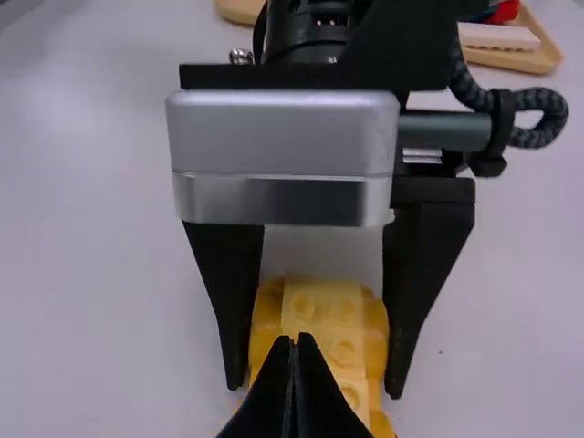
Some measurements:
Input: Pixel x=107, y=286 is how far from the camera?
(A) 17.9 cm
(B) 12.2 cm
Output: (A)
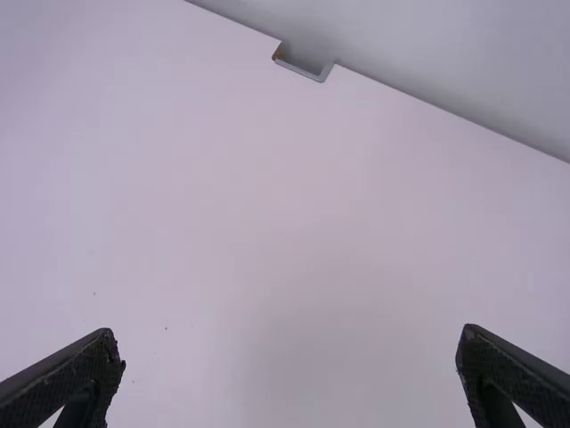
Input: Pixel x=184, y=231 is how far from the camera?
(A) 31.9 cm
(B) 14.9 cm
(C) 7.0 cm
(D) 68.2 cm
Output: (A)
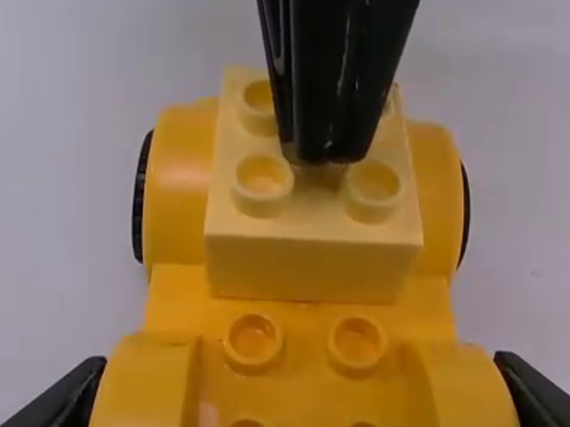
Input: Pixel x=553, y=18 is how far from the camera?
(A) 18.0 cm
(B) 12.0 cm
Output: (A)
